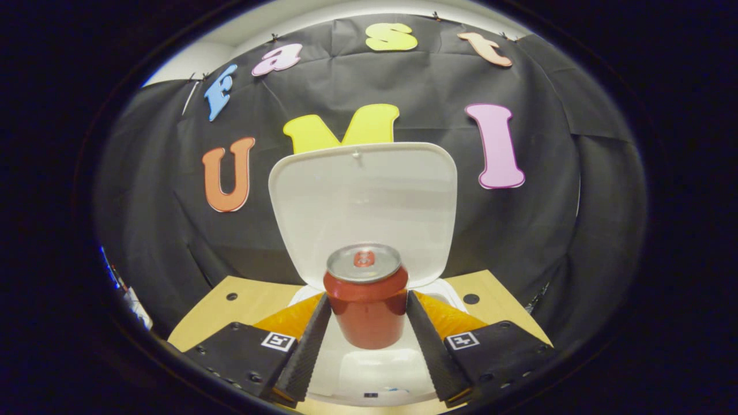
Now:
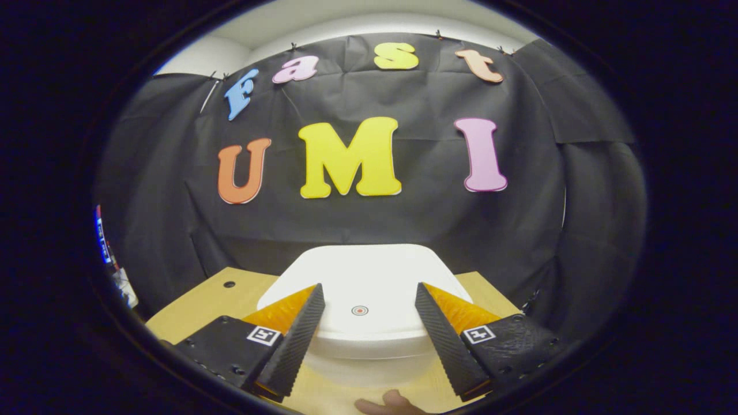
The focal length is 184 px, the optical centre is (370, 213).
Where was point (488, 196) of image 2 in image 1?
[502, 192]
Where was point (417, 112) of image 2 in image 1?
[420, 96]
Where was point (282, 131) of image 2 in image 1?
[265, 128]
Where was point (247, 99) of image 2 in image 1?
[226, 96]
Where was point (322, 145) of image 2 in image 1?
[310, 140]
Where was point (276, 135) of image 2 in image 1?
[260, 133]
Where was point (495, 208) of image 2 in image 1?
[509, 204]
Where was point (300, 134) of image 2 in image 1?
[285, 129]
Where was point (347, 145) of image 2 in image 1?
[340, 138]
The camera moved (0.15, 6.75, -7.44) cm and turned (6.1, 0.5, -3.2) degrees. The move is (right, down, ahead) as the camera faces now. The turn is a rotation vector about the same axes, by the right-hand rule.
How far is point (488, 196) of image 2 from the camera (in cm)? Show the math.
Same point in image 1: (502, 192)
Lens distortion: too large to triangulate
Depth ≈ 54.9 cm
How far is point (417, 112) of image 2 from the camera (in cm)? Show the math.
Same point in image 1: (420, 96)
Lens distortion: too large to triangulate
Depth ≈ 55.7 cm
